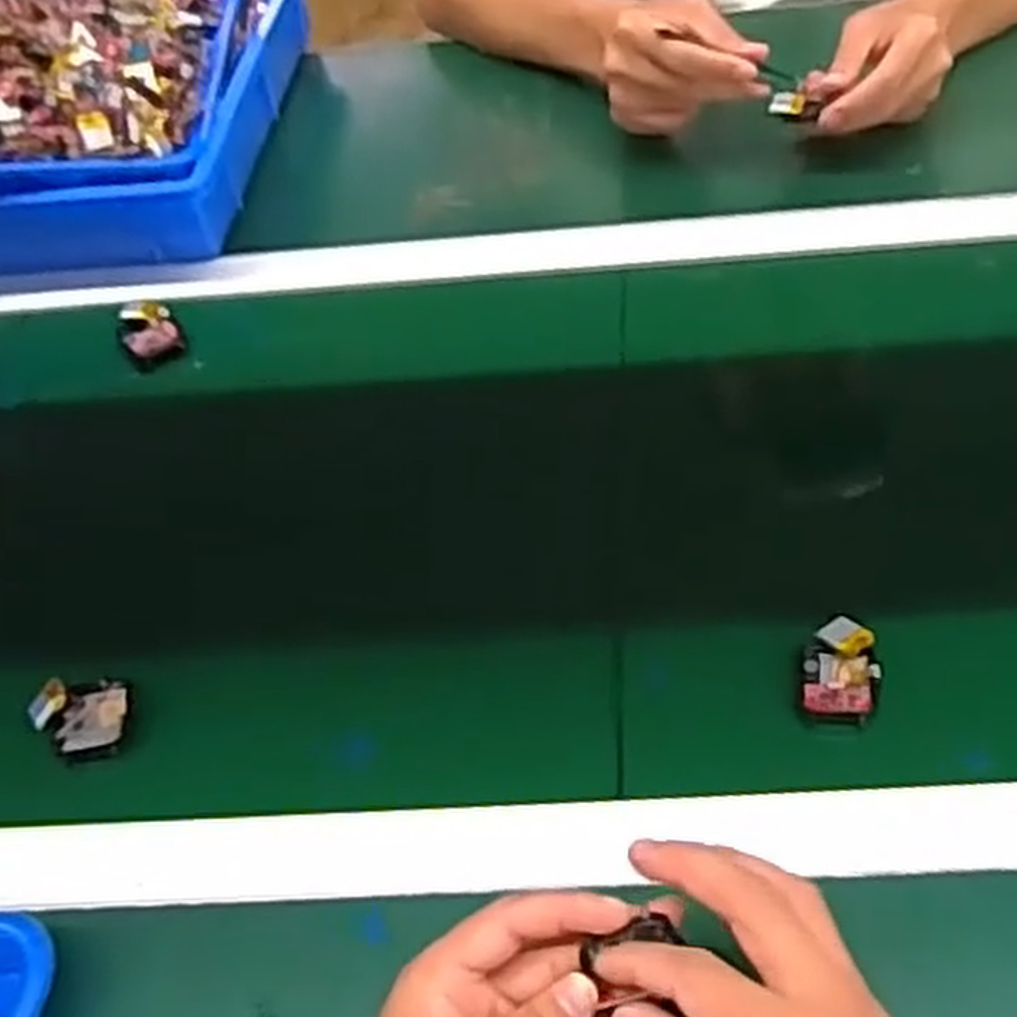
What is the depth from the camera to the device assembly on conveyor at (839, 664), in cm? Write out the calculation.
Edges: (841, 615), (841, 724)
Actual size across the line of sight ≈ 5.2 cm
Size in the image = 724 - 615 = 109 px
Focal length ≈ 1180 px
Depth = focal length · actual size / size in the image = 1180 · 5.2 / 109 = 56.3 cm
